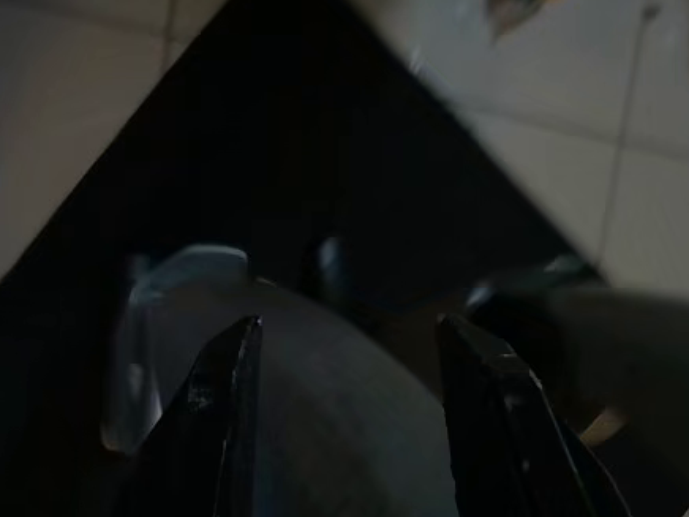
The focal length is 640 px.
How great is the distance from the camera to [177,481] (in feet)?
0.237

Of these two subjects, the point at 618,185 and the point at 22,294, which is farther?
the point at 618,185

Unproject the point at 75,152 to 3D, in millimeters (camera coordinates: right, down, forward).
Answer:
(-245, -97, 561)

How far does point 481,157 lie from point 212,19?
343 mm

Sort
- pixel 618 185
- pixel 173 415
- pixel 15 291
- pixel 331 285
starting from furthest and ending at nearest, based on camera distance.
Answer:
pixel 618 185, pixel 331 285, pixel 15 291, pixel 173 415

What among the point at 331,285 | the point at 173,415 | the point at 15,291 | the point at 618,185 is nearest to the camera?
the point at 173,415

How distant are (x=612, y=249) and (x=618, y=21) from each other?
0.950ft

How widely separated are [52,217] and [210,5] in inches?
9.82

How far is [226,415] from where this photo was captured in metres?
0.081

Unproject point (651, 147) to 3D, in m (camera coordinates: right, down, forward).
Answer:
(0.409, -0.148, 0.865)

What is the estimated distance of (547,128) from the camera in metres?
0.792

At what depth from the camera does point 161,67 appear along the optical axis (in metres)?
0.586

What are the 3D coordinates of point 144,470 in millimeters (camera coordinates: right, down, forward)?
(-24, 26, 76)

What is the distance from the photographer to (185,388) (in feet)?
0.288

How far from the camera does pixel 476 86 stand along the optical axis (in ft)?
2.420

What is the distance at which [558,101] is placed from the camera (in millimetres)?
794

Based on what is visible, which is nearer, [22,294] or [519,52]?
[22,294]

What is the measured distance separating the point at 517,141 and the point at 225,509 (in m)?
0.757

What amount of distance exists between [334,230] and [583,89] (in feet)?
1.257

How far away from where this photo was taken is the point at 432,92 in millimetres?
710

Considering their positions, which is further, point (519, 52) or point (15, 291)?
point (519, 52)

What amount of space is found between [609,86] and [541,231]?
0.683 feet

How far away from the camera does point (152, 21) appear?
57.8 centimetres
